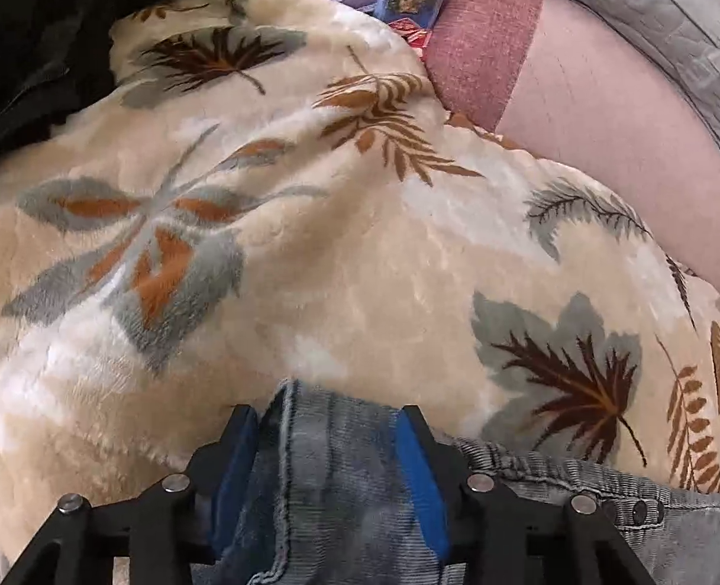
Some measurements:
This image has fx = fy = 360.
The blanket near x=265, y=270 or the spot at pixel x=565, y=271, which one's closer?
Answer: blanket near x=265, y=270
Estimate depth: the jeans near x=342, y=536. Report lengths in centimeters.
Answer: 8.8
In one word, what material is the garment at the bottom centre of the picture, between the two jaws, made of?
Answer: Denim
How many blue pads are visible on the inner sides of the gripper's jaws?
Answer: There are two blue pads visible on the gripper's jaws.
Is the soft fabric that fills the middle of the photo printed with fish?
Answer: No, it is printed with leaves.
